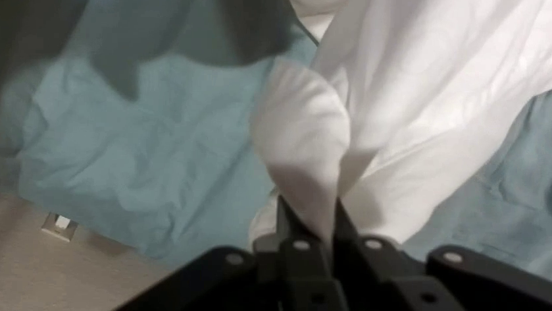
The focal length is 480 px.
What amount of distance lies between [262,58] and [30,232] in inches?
29.58

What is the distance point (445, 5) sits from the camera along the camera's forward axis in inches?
6.59

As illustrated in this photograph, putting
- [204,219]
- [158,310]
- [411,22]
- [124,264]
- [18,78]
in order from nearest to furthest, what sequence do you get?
[158,310], [411,22], [18,78], [204,219], [124,264]

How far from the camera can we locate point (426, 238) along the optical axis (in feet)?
2.211

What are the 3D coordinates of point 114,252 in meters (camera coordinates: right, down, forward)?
(-0.367, 0.221, 1.060)

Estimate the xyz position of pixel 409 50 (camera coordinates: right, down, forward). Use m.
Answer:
(0.043, -0.034, 0.165)

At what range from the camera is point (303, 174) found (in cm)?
15.0

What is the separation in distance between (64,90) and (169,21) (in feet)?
0.465

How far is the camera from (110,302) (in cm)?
98.4

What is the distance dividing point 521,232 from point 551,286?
1.987 feet

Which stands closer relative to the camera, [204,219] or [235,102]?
[235,102]

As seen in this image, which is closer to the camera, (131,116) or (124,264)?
(131,116)

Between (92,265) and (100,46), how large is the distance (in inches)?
26.45

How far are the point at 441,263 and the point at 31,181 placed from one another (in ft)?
1.855

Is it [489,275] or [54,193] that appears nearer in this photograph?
[489,275]

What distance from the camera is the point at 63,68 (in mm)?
495

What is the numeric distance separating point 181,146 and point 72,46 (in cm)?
16.0

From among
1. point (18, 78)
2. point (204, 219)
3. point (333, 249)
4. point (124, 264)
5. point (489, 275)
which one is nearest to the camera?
point (489, 275)

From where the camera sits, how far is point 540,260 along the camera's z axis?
2.250 ft

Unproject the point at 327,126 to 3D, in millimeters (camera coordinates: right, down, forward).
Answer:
(16, -9, 156)

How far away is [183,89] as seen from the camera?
1.711 feet

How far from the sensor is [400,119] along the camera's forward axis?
16.8cm

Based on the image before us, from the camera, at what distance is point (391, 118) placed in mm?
166
